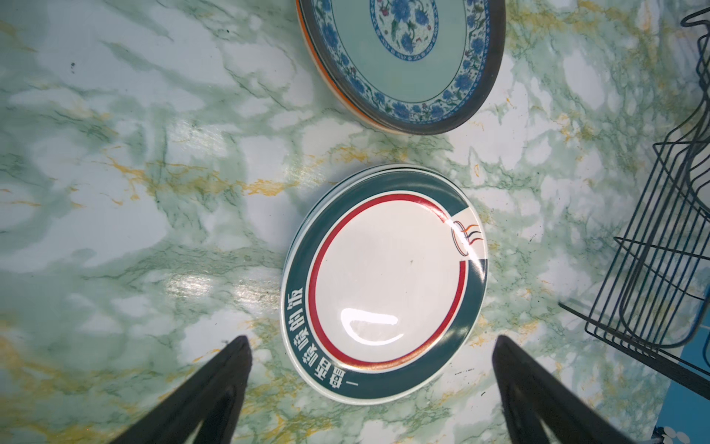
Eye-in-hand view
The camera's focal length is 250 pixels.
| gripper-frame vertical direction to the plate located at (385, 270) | down |
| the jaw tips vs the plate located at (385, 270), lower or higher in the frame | lower |
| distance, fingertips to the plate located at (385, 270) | 127 millimeters |
